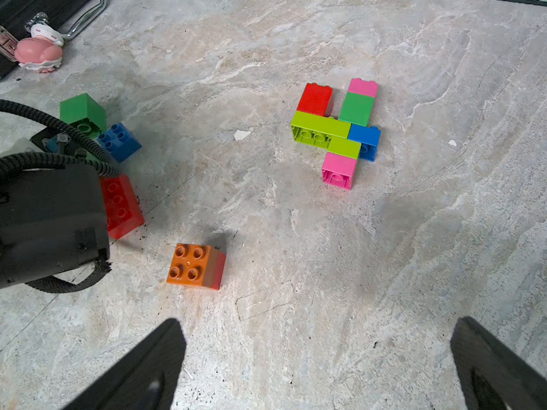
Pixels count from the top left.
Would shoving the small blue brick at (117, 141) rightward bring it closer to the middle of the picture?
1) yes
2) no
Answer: 1
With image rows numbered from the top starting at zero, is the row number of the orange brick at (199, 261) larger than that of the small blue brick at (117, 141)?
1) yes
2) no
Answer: 1
